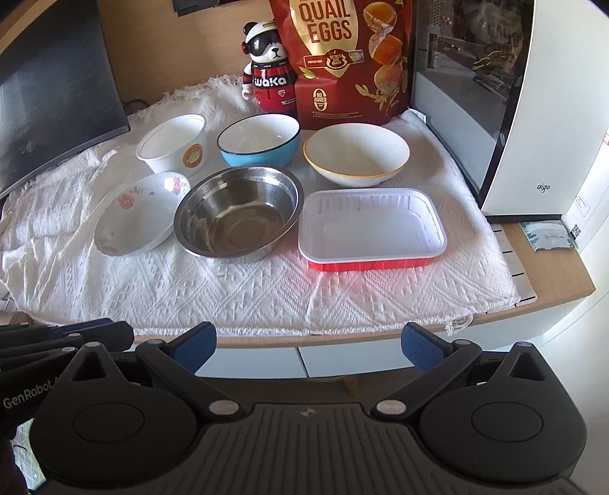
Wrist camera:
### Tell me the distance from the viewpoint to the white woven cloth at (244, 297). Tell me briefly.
12.8in.

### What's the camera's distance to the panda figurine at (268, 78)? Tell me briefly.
Roughly 17.9in from the viewpoint.

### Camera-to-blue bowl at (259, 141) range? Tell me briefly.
The camera is 18.5in from the blue bowl at (259, 141).

